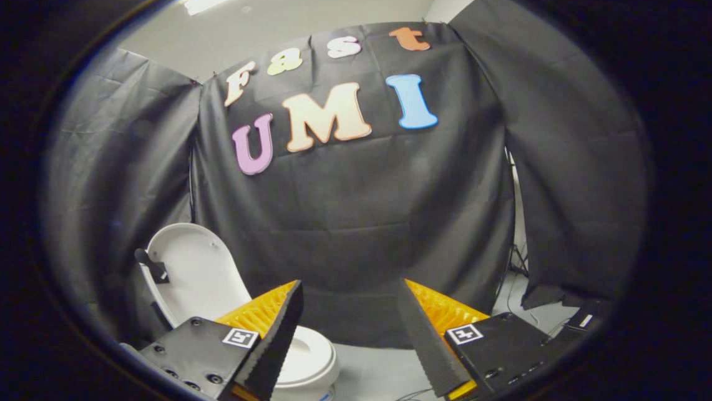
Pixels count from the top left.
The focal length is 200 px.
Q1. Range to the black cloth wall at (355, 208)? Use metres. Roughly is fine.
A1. Roughly 0.77 metres

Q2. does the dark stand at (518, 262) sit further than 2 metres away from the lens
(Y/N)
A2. N

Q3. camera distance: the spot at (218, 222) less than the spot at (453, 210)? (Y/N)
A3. N

